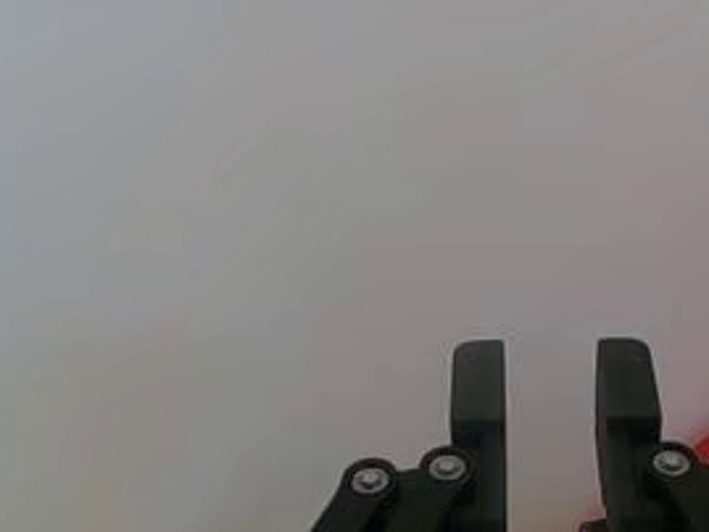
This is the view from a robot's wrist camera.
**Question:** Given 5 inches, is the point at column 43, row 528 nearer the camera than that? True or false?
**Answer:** false

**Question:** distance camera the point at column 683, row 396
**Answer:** 15.3 inches

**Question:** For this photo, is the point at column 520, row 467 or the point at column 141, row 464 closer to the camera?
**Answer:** the point at column 141, row 464

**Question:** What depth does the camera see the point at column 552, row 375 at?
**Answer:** 14.2 inches

